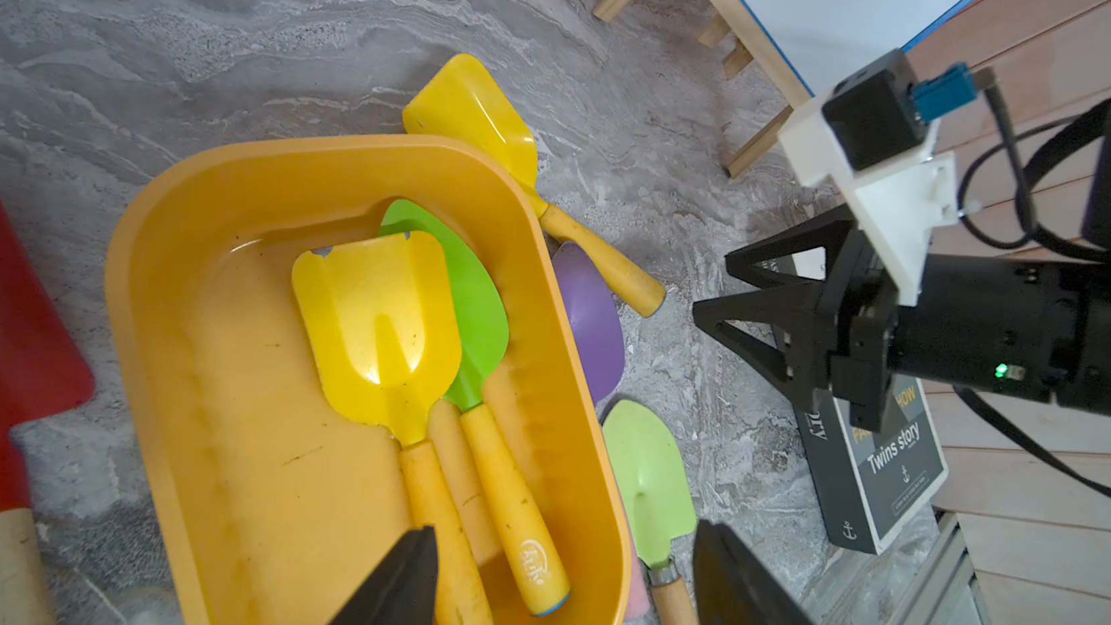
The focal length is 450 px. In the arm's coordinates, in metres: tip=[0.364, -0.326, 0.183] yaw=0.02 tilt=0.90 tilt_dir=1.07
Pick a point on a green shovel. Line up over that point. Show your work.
Green shovel: pixel (539, 572)
Spot straight below the gripper: (400, 476)
Error right in the picture ≈ 0.065 m
Error up in the picture ≈ -0.043 m
Picture right, in the arm's axes = (cos(yaw), sin(yaw)) = (cos(0.02), sin(0.02)) = (1.000, 0.020)
Picture up, in the arm's axes = (-sin(yaw), cos(yaw)) = (-0.020, 1.000)
Move = error right * picture right + error up * picture up = 0.065 * (1.000, 0.020) + (-0.043) * (-0.020, 1.000) = (0.066, -0.042) m
Target = tip + move = (0.364, -0.326) + (0.066, -0.042) = (0.430, -0.368) m
Length of the move = sqrt(0.066^2 + (-0.042)^2) = 0.078 m
Already lined up (within 0.02 m)? 0.078 >= 0.02, so no
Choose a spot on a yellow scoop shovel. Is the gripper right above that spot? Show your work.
Yellow scoop shovel: pixel (459, 108)
Spot straight below the gripper: (400, 476)
Error right in the picture ≈ 0.012 m
Error up in the picture ≈ 0.191 m
Picture right, in the arm's axes = (cos(yaw), sin(yaw)) = (cos(0.02), sin(0.02)) = (1.000, 0.020)
Picture up, in the arm's axes = (-sin(yaw), cos(yaw)) = (-0.020, 1.000)
Move = error right * picture right + error up * picture up = 0.012 * (1.000, 0.020) + 0.191 * (-0.020, 1.000) = (0.008, 0.191) m
Target = tip + move = (0.364, -0.326) + (0.008, 0.191) = (0.372, -0.135) m
Length of the move = sqrt(0.008^2 + 0.191^2) = 0.191 m
Lined up (within 0.02 m)? 0.191 >= 0.02, so no
